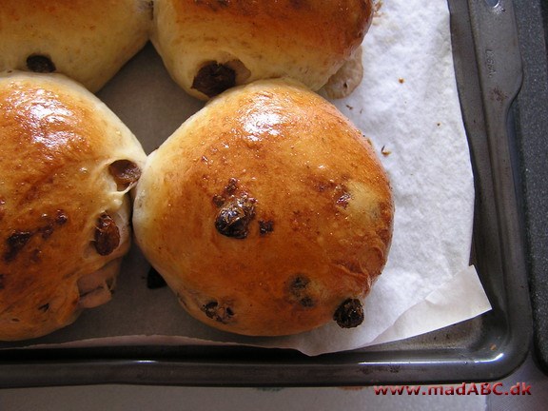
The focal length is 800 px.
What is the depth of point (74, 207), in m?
0.254
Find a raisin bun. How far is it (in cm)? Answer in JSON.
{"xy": [266, 212], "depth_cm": 25.5}
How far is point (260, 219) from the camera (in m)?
0.255
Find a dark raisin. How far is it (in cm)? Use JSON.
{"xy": [214, 79], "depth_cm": 28.4}
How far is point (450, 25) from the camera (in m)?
0.323
